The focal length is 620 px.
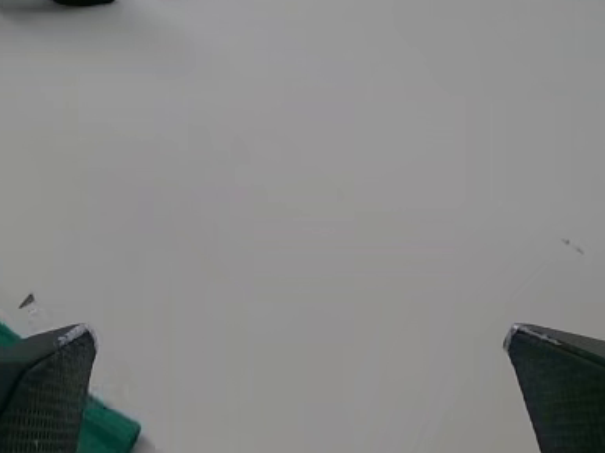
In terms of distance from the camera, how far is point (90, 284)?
0.203 m

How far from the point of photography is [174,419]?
17.1 centimetres

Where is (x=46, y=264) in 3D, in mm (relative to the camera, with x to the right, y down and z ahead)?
(-89, 13, 206)

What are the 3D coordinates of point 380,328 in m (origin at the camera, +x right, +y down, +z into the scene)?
(0.026, 0.035, 0.210)

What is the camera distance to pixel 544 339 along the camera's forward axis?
9.5 cm

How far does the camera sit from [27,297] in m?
0.195

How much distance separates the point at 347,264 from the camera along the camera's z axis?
23.2 cm

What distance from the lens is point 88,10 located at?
341 millimetres

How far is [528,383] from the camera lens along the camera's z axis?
0.099 metres

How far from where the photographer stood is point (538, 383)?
3.73 inches

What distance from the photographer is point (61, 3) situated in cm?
34.0
